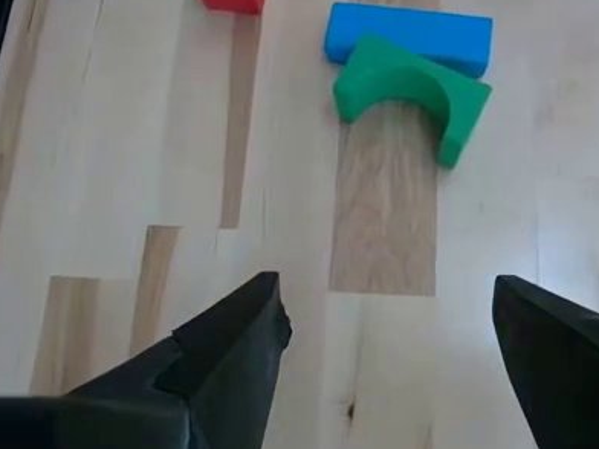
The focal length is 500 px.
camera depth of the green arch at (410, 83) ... 8 inches
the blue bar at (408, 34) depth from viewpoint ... 9 inches
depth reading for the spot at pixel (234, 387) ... 3 inches
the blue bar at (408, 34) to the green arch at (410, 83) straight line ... 1 inch
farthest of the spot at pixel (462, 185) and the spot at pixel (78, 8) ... The spot at pixel (78, 8)
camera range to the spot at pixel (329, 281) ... 9 inches
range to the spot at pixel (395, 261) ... 8 inches
